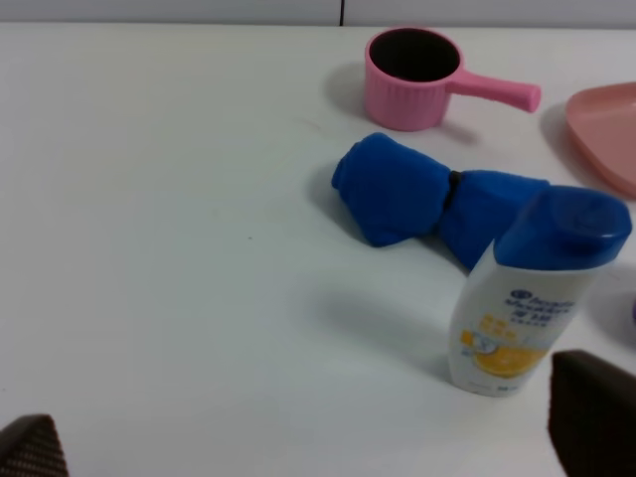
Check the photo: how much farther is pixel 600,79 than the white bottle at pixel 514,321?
Approximately 32.5 centimeters.
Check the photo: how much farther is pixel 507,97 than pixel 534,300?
Approximately 21.2 centimeters.
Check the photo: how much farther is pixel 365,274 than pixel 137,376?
Approximately 6.3 centimeters.
